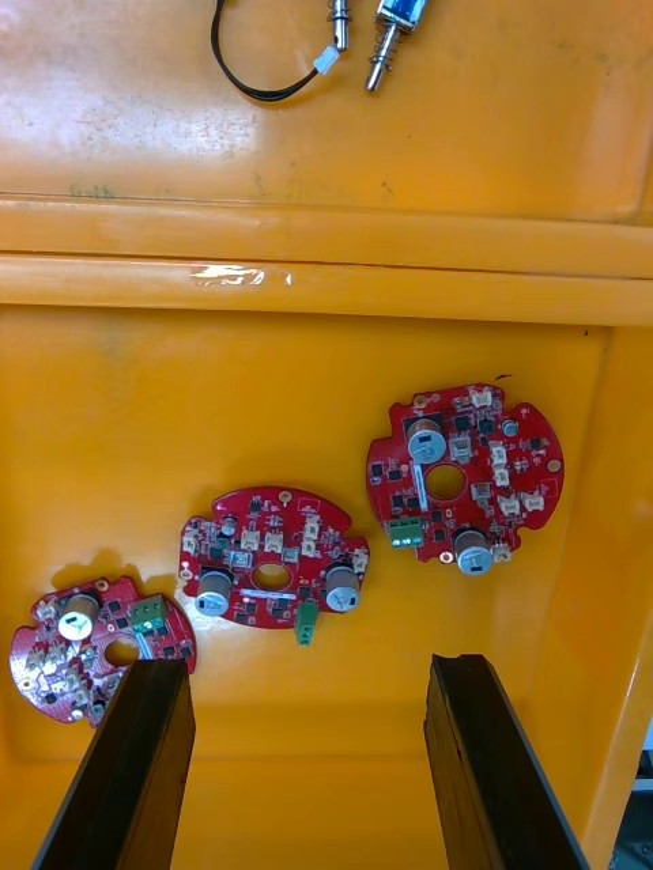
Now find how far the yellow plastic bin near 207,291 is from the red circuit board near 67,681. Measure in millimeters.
228
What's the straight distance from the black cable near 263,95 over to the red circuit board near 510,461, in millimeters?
186
